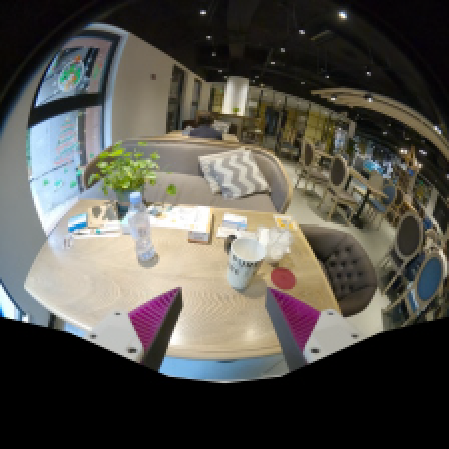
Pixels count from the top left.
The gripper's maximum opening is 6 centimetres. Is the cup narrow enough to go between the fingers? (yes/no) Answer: no
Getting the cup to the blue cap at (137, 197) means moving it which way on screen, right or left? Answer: left
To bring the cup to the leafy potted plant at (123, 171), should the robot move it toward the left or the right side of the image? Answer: left
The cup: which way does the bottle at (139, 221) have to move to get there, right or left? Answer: right
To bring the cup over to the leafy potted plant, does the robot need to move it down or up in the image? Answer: up
